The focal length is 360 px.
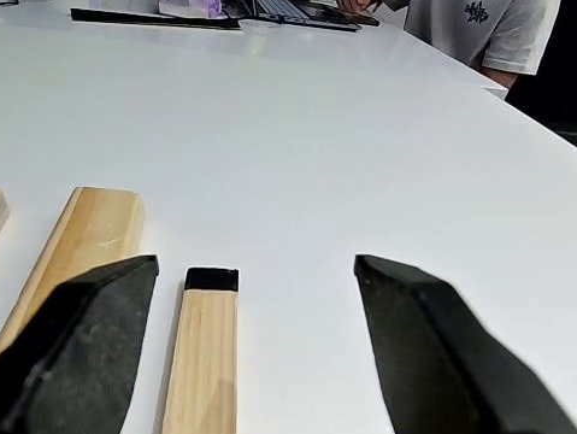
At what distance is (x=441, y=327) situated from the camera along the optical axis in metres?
0.062

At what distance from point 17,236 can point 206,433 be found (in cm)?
14.1

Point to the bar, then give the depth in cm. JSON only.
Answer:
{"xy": [194, 389], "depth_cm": 12.2}

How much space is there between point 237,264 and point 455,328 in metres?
0.137

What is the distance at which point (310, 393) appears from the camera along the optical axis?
0.138 m

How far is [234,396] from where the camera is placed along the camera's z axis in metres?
0.122

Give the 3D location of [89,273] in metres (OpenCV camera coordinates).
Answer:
(-0.043, 0.012, 0.078)

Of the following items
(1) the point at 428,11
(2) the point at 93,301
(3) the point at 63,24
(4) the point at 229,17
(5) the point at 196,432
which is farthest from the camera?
(1) the point at 428,11

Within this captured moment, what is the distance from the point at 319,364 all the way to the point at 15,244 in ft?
0.513

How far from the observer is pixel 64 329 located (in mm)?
59

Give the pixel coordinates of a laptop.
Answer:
[280,4]

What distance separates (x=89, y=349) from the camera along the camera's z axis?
0.063 meters

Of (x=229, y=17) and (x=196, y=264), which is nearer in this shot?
(x=196, y=264)

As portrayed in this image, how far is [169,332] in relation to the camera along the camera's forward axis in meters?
0.150

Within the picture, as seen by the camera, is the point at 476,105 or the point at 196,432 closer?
the point at 196,432

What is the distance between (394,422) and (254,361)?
0.080 metres

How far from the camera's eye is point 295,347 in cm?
15.4

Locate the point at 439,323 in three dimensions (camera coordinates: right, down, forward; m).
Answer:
(0.026, 0.018, 0.063)

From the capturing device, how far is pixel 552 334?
7.42 inches
